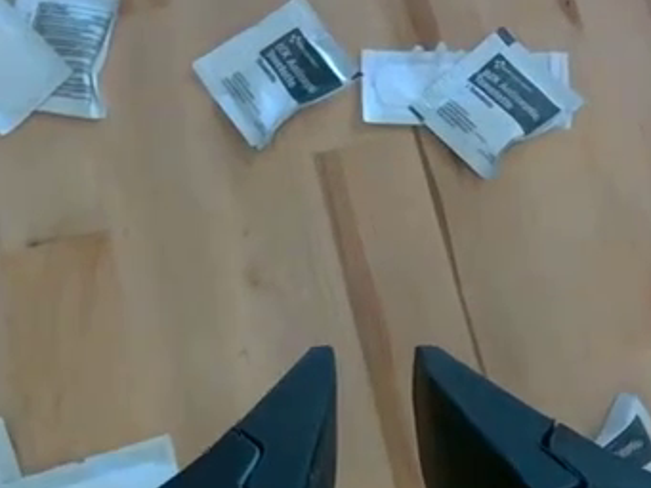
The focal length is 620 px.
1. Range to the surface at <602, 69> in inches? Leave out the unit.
10.8
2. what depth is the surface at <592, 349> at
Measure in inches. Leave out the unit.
9.7
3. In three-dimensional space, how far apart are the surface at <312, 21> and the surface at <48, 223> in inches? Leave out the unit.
5.5
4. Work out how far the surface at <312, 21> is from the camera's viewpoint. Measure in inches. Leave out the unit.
10.7
